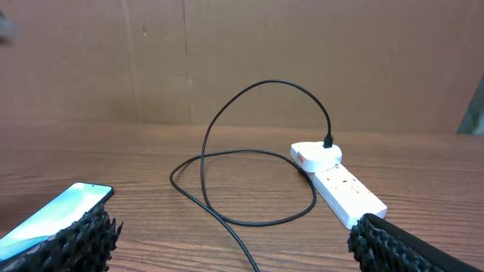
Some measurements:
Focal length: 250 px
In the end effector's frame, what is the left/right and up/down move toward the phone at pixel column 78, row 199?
You'd move 24.4 centimetres to the left and 16.9 centimetres down.
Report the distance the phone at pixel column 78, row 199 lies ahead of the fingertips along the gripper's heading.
21.8 centimetres or so.
